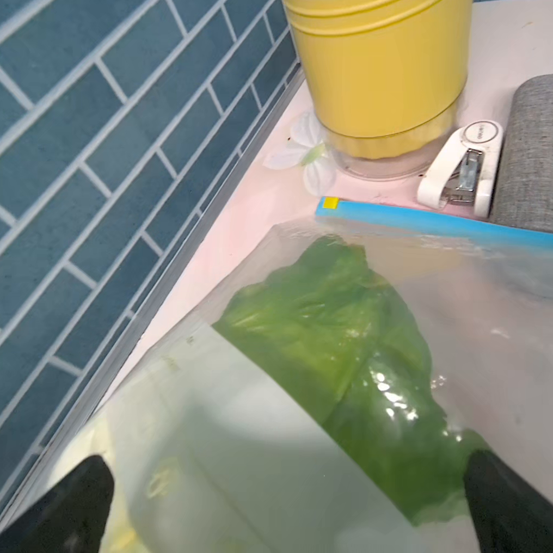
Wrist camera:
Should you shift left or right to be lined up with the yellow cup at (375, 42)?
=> right
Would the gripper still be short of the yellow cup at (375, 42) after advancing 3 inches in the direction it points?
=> yes
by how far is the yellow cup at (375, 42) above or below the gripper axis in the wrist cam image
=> up 3.6 inches
